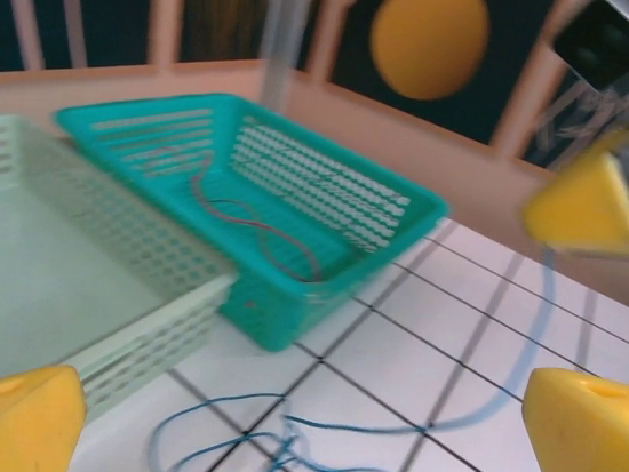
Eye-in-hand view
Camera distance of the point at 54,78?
The point at 54,78 sits about 51.9 centimetres away.
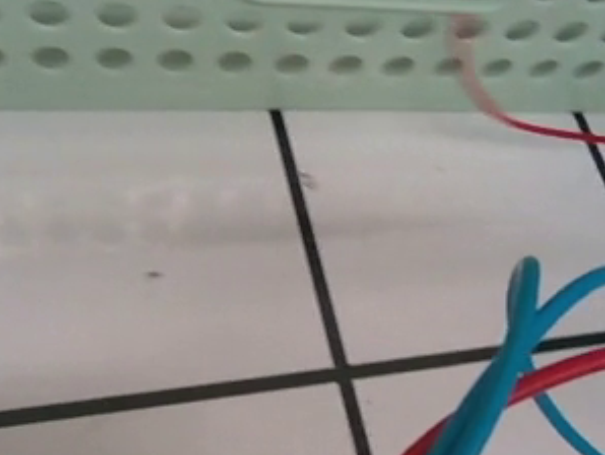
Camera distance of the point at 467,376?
The point at 467,376 sits about 20.1 centimetres away.
